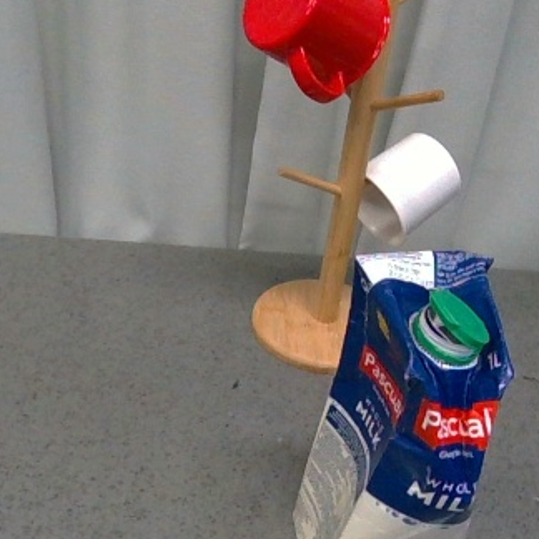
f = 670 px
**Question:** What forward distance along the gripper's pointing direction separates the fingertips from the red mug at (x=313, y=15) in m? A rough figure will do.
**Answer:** 0.35 m

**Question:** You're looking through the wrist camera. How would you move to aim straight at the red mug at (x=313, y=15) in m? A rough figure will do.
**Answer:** right: 0.06 m / up: 0.02 m

